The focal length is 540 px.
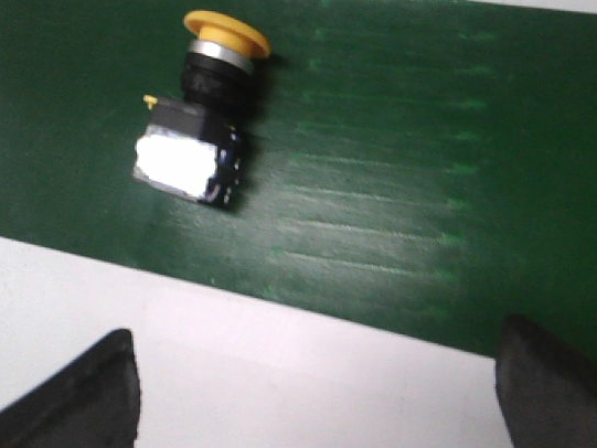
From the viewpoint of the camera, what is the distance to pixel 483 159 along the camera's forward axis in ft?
0.755

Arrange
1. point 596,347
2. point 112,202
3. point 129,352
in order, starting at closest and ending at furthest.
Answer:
1. point 129,352
2. point 596,347
3. point 112,202

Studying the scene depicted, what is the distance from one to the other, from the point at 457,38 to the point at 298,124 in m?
0.080

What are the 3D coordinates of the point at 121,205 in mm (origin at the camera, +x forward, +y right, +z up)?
(262, -84, 9)

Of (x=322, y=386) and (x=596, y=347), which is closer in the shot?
(x=596, y=347)

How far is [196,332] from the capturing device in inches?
12.57

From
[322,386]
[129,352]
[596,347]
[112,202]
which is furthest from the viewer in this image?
[322,386]

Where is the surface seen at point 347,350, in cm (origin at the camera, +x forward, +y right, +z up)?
(30.0, 2.7, -7.0)

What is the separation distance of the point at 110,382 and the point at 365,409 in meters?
0.218

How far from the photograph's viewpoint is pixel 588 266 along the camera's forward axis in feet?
0.711

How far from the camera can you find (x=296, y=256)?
24.1 cm

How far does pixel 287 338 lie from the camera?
12.11 inches

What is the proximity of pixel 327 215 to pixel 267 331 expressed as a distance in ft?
0.328

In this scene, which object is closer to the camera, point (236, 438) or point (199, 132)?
point (199, 132)

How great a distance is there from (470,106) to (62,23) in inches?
8.15

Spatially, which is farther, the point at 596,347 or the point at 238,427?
the point at 238,427

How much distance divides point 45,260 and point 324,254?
0.661ft

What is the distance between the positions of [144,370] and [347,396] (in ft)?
0.393

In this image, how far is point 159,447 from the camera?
315 mm

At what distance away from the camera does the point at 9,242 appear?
0.357 metres

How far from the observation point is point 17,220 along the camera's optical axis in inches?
10.73

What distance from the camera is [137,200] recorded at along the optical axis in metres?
0.260

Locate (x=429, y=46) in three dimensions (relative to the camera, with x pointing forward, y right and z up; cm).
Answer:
(24.1, 5.9, 7.9)
